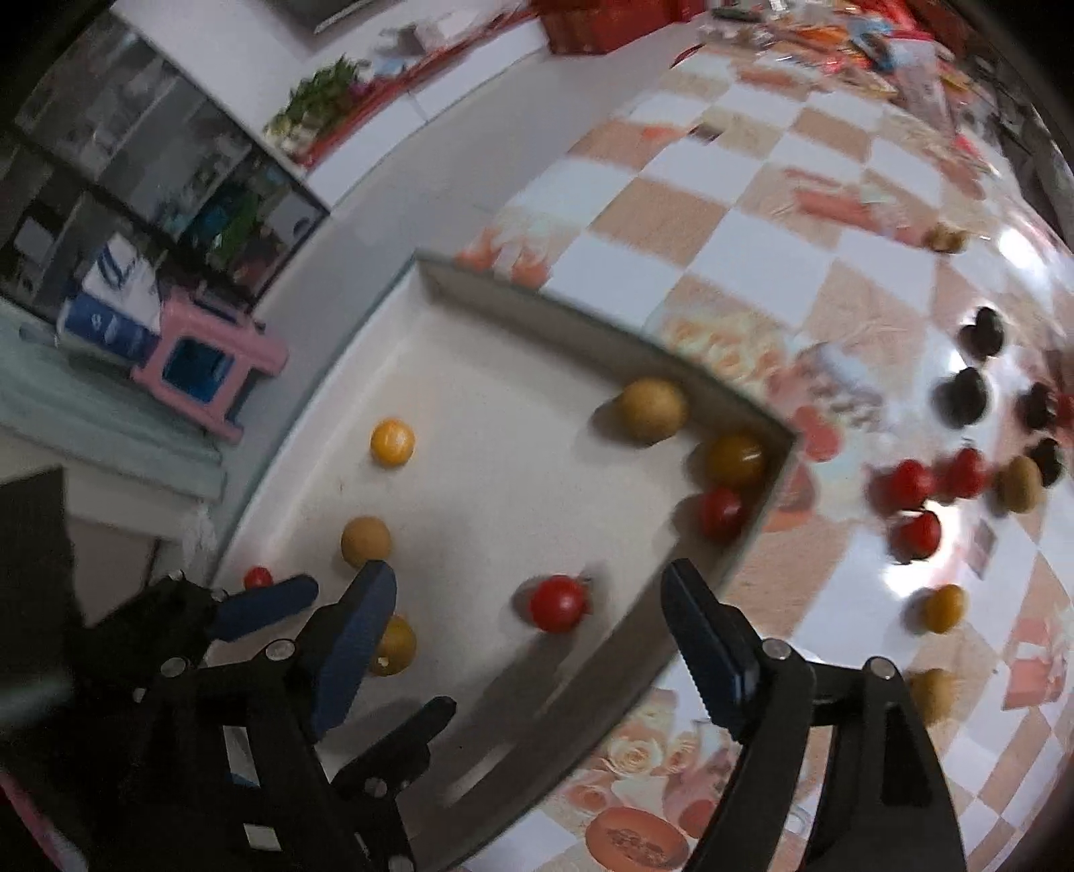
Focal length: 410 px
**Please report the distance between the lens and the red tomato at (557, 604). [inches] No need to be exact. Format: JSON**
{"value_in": 6}

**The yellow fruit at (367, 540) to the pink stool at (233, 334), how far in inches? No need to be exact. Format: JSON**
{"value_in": 49}

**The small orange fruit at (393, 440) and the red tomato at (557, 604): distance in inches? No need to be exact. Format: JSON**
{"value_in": 4}

